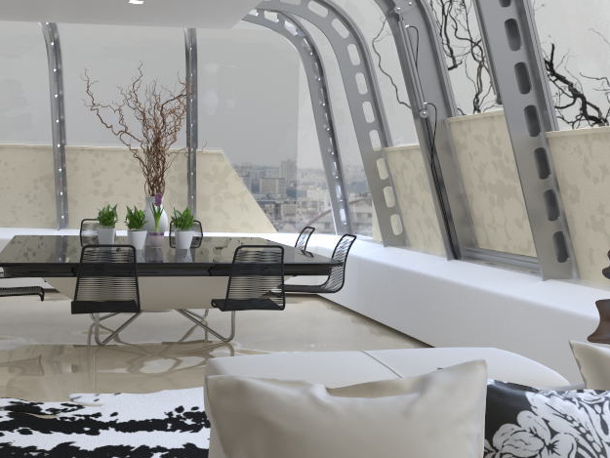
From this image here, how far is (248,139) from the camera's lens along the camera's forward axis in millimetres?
10422

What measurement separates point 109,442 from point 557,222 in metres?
3.27

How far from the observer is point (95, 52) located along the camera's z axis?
10036 mm

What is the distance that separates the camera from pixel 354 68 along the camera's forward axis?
864cm

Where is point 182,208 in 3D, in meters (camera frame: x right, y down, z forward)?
(-1.50, -0.25, 10.63)

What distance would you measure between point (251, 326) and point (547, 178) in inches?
133

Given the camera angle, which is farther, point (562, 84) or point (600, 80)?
point (562, 84)

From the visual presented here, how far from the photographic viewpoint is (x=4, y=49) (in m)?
10.0

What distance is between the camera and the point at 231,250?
292 inches

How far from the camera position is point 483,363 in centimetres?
186

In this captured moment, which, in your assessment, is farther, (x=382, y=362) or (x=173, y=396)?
(x=173, y=396)

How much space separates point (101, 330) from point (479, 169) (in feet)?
11.8

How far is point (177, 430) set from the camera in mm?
4668

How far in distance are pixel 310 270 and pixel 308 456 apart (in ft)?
15.9

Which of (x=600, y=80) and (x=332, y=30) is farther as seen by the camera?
(x=332, y=30)

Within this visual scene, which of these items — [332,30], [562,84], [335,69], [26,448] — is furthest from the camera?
[335,69]

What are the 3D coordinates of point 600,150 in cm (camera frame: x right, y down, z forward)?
(182, -48, 523)

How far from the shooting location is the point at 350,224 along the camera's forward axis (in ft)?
35.1

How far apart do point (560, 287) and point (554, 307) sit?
37cm

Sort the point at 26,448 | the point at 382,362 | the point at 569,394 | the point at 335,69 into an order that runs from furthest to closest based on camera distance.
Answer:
the point at 335,69
the point at 26,448
the point at 382,362
the point at 569,394

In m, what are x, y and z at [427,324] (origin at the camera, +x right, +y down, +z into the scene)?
(1.01, 0.79, 7.12)

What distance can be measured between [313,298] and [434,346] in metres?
3.42

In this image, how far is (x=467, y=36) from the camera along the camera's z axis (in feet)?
21.6
